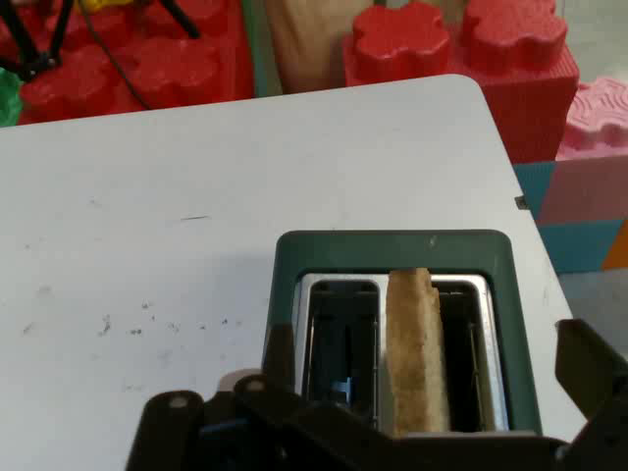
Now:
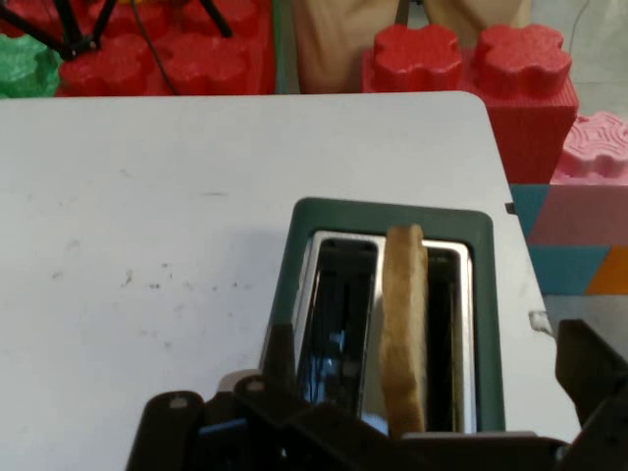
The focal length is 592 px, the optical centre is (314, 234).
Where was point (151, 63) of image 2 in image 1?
[116, 75]
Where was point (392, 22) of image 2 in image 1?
[371, 2]
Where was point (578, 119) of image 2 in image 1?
[579, 87]
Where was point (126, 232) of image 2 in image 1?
[99, 271]
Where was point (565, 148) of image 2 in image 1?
[568, 121]
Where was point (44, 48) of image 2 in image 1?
[1, 71]
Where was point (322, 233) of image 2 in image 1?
[311, 276]
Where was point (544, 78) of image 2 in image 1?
[539, 48]
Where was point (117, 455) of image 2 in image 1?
out of view
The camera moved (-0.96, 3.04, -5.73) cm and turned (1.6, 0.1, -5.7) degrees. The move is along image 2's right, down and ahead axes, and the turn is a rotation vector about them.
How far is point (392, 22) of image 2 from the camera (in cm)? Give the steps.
In image 1: (371, 2)
Lens distortion: small
Without the rotation = (371, 2) rotated by (-1.6, -0.1, 5.7) degrees = (391, 28)
Shift in y = 28 - 22 = 6 px, too small to triangulate
Depth: about 113.3 cm
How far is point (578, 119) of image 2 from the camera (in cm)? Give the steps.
In image 1: (579, 87)
Lens distortion: small
Without the rotation = (579, 87) rotated by (-1.6, -0.1, 5.7) degrees = (589, 131)
Shift in y = 131 - 119 = 12 px
Pixels from centre = 131 - 234 = -103 px
Depth = (focal length * move down - pixels from centre * move ahead) / shift = (592 * 3.04 - (-103) * (-5.73)) / 12 = (1799.68 - 590.19) / 12 = 1209.49 / 12 = 100.8 cm
